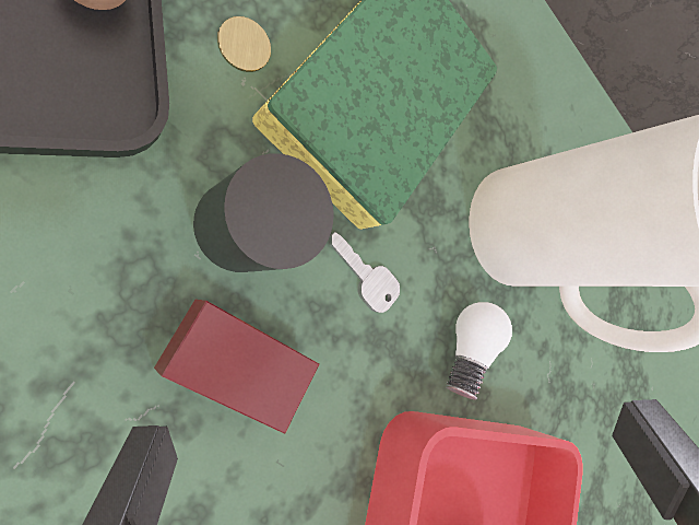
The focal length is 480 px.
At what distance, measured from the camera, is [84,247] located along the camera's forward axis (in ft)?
0.577

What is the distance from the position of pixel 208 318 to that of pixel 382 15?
0.494ft

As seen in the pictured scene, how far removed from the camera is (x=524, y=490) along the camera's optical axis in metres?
0.277

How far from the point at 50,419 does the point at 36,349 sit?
0.025 metres

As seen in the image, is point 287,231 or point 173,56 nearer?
point 287,231

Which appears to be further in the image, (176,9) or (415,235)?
(415,235)

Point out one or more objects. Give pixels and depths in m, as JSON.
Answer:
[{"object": "key", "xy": [368, 277], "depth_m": 0.231}, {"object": "block", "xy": [237, 365], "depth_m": 0.181}, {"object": "mug", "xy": [600, 224], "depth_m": 0.202}, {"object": "bulb", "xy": [477, 346], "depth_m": 0.239}, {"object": "coin", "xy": [244, 44], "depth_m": 0.207}, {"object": "sponge", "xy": [379, 102], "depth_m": 0.211}]

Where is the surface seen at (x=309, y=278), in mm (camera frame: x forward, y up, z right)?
(220, -7, -18)

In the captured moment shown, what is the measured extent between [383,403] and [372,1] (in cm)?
18.5

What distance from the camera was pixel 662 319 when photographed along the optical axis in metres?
0.359

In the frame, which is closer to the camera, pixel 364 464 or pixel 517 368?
pixel 364 464

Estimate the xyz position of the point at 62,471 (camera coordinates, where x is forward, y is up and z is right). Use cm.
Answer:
(17.0, -7.4, -10.1)

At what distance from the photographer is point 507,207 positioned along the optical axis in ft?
0.805

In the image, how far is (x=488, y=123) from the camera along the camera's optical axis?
0.917 ft

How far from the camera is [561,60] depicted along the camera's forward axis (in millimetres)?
314

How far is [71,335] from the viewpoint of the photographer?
0.173 m

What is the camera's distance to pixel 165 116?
0.182 metres

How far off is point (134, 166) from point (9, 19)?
6.1cm
